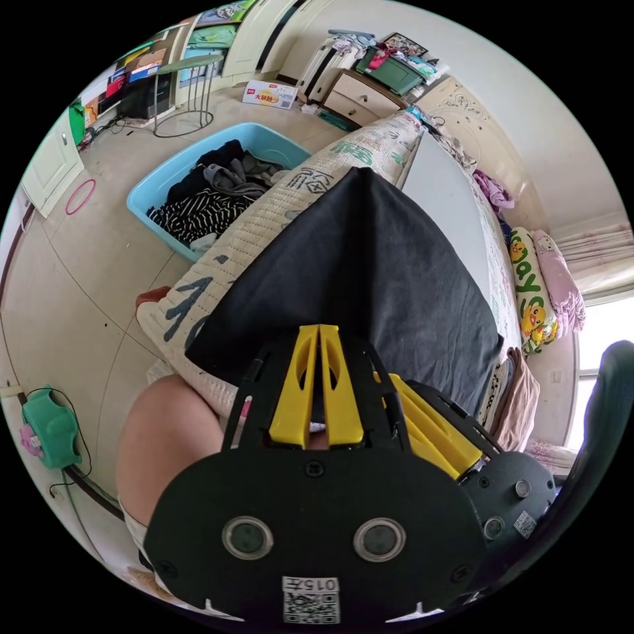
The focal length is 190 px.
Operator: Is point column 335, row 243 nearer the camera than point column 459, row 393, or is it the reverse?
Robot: point column 335, row 243
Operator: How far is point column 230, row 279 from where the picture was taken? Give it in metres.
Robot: 0.192 m
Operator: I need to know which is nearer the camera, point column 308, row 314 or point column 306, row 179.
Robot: point column 308, row 314
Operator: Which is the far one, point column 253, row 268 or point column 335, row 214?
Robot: point column 335, row 214
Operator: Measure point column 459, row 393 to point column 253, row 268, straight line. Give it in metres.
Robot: 0.464 m
